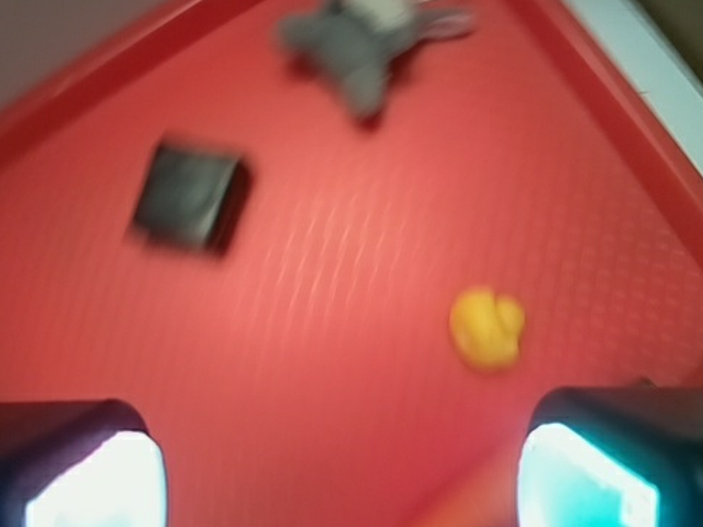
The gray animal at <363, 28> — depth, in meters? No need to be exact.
About 0.22 meters.
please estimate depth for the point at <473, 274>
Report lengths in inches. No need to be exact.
About 9 inches.
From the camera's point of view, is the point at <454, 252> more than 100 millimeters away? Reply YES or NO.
YES.
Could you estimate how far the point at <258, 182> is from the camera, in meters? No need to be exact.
About 0.23 meters.
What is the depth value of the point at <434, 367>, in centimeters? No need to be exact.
About 22 centimeters.
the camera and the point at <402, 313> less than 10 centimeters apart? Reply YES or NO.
NO.
